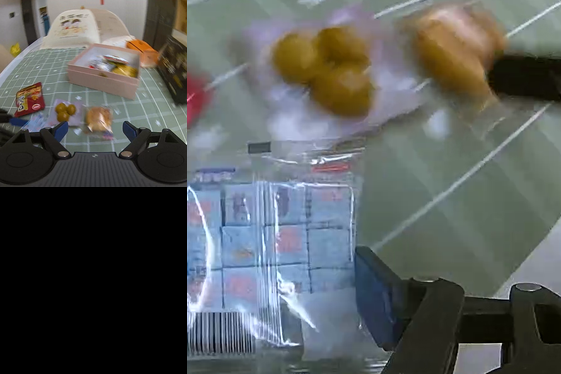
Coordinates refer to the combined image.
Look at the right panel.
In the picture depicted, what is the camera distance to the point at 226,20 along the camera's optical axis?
0.210 meters

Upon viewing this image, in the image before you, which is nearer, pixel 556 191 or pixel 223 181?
pixel 223 181

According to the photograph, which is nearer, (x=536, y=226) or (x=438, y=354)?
(x=438, y=354)

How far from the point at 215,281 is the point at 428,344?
0.078 meters

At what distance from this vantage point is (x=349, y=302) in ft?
0.471

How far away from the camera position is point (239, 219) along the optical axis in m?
0.142

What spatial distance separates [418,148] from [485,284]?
0.068m

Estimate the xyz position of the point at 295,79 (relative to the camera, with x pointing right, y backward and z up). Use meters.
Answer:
(-0.034, -0.201, 0.047)

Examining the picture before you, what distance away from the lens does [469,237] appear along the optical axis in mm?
204

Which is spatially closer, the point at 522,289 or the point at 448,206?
the point at 522,289

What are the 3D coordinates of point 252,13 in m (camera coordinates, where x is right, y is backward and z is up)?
(-0.058, -0.219, 0.087)

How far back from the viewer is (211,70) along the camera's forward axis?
195 millimetres

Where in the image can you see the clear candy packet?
(264, 231)

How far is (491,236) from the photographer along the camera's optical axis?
0.685 ft

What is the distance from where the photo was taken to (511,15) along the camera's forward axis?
29.5 centimetres

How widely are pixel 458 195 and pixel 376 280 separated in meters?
0.103

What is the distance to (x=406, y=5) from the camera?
0.859 feet

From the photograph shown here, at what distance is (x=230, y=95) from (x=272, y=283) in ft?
0.306
